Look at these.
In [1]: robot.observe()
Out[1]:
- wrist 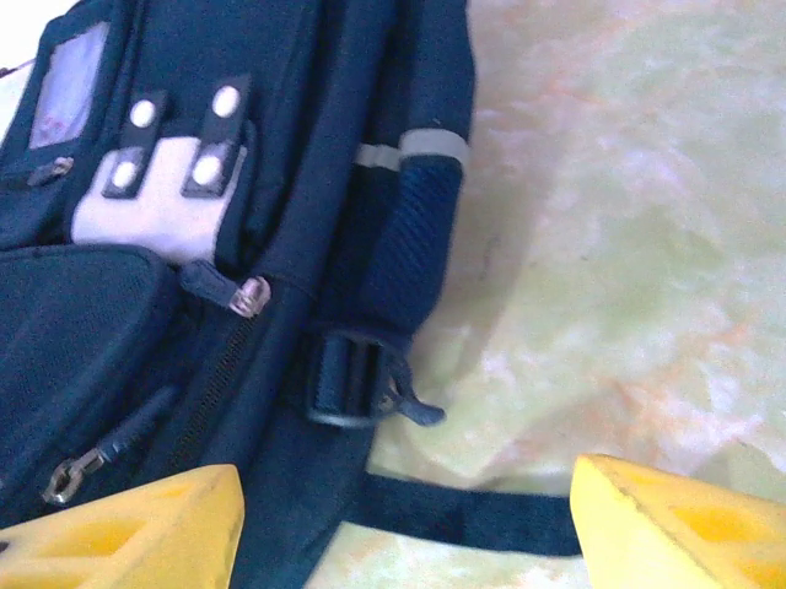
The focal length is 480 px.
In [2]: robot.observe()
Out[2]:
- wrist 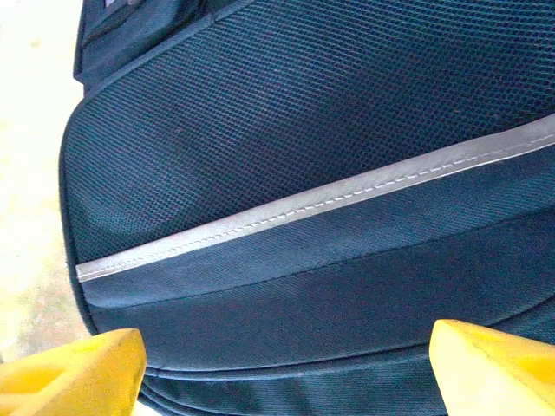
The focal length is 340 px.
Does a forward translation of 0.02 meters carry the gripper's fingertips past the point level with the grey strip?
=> No
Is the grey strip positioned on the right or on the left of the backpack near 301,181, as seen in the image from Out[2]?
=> right
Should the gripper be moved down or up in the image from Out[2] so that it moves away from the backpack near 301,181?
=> down
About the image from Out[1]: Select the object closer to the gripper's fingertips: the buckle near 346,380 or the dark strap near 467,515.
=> buckle
